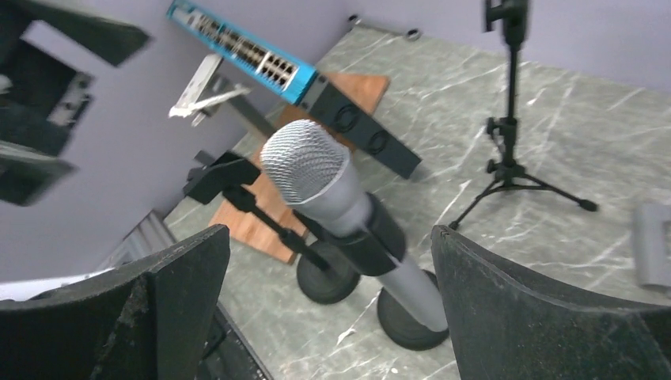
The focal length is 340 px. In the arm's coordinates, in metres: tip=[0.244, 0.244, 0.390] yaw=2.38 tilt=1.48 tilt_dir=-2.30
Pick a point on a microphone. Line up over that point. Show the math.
Microphone: pixel (306, 160)
Spot straight below the gripper: (444, 358)
Error right in the image ≈ -0.016 m
Error up in the image ≈ 0.048 m
Image right, in the arm's axes = (cos(yaw), sin(yaw)) = (cos(2.38), sin(2.38)) = (-0.724, 0.690)
Image up, in the arm's axes = (-sin(yaw), cos(yaw)) = (-0.690, -0.724)
Move = error right * image right + error up * image up = -0.016 * (-0.724, 0.690) + 0.048 * (-0.690, -0.724) = (-0.022, -0.046) m
Target = tip + move = (0.244, 0.244) + (-0.022, -0.046) = (0.222, 0.198) m
Length of the move = sqrt((-0.022)^2 + (-0.046)^2) = 0.051 m
Already lined up (within 0.02 m)? 0.051 >= 0.02, so no
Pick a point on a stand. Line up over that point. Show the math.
Stand: pixel (506, 170)
Spot straight below the gripper: (444, 358)
Error right in the image ≈ 0.130 m
Error up in the image ≈ 0.217 m
Image right, in the arm's axes = (cos(yaw), sin(yaw)) = (cos(2.38), sin(2.38)) = (-0.724, 0.690)
Image up, in the arm's axes = (-sin(yaw), cos(yaw)) = (-0.690, -0.724)
Move = error right * image right + error up * image up = 0.130 * (-0.724, 0.690) + 0.217 * (-0.690, -0.724) = (-0.244, -0.067) m
Target = tip + move = (0.244, 0.244) + (-0.244, -0.067) = (0.000, 0.177) m
Length of the move = sqrt((-0.244)^2 + (-0.067)^2) = 0.253 m
Already lined up (within 0.02 m)? 0.253 >= 0.02, so no
